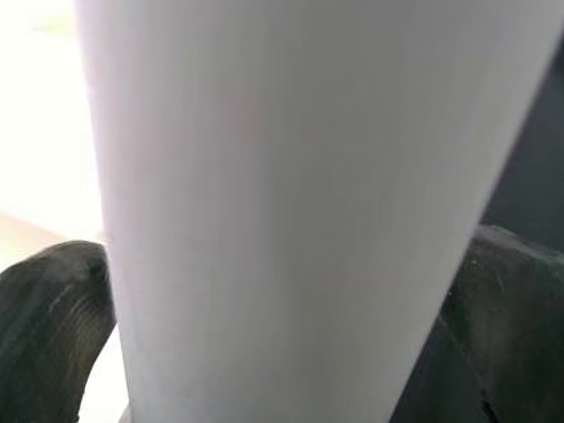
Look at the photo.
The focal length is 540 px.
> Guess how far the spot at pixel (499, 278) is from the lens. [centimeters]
around 7.7 centimeters
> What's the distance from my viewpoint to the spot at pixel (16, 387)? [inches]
around 2.3 inches
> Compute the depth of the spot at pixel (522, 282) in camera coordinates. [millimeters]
around 74 millimeters
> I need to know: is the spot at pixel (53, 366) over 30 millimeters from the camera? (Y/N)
Y
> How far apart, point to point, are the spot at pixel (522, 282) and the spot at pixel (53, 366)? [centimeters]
around 6.1 centimeters
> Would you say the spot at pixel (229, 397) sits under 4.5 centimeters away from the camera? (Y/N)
N
